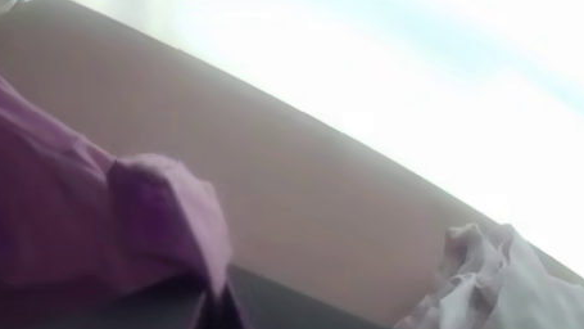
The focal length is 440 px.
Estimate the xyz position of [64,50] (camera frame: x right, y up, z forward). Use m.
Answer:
(-0.391, 0.201, 0.678)

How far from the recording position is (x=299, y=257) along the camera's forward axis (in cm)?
49.8

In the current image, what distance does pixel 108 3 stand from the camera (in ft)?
3.219

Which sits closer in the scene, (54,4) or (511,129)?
(511,129)

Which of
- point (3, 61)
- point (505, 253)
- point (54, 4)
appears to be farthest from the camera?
point (54, 4)

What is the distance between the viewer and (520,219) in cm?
72.1

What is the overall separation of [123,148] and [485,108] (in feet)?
1.845

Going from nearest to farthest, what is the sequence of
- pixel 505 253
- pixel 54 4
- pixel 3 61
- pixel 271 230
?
pixel 505 253
pixel 271 230
pixel 3 61
pixel 54 4

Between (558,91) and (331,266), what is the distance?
0.445 m

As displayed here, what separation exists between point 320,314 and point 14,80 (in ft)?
2.375

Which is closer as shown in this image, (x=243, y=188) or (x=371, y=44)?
(x=243, y=188)

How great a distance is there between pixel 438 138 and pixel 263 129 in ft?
1.057

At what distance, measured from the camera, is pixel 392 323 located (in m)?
0.461

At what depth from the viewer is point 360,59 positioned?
2.465 ft

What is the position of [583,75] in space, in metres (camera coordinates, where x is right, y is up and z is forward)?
(0.448, 0.129, 0.552)

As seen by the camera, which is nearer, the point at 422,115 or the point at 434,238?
the point at 434,238

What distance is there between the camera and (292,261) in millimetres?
492

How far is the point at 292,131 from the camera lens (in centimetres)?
64.0

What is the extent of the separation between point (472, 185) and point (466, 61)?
0.738 feet

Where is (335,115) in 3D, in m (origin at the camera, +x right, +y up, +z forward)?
(0.084, 0.093, 0.837)

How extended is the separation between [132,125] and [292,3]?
36.9cm

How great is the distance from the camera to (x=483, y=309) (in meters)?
0.370

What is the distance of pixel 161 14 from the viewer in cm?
92.5
